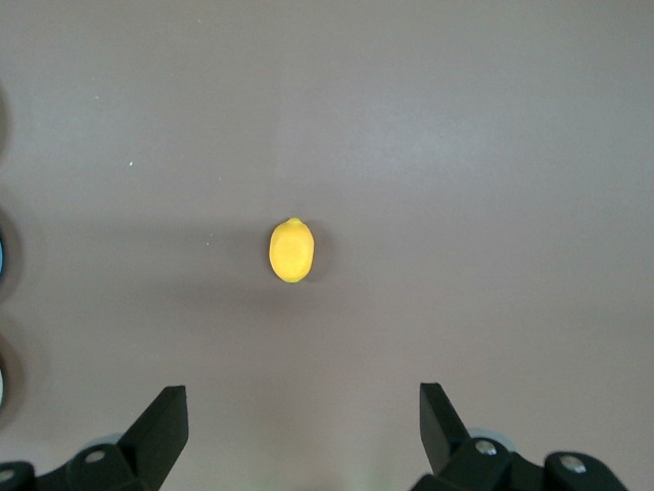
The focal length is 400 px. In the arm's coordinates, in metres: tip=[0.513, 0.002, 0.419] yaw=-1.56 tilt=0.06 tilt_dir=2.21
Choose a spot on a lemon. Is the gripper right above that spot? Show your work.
Lemon: pixel (291, 240)
Where the gripper would land: (333, 243)
Gap right in the image ≈ -0.055 m
Gap up in the image ≈ 0.012 m
Image right, in the arm's axes = (cos(yaw), sin(yaw)) = (cos(-1.56), sin(-1.56)) = (0.011, -1.000)
Image up, in the arm's axes = (-sin(yaw), cos(yaw)) = (1.000, 0.011)
Move = gap right * image right + gap up * image up = -0.055 * (0.011, -1.000) + 0.012 * (1.000, 0.011) = (0.011, 0.055) m
Goal = tip + move = (0.513, 0.002) + (0.011, 0.055) = (0.524, 0.057) m
Length of the move = sqrt(0.011^2 + 0.055^2) = 0.056 m
Lined up (within 0.02 m)? 0.056 >= 0.02, so no
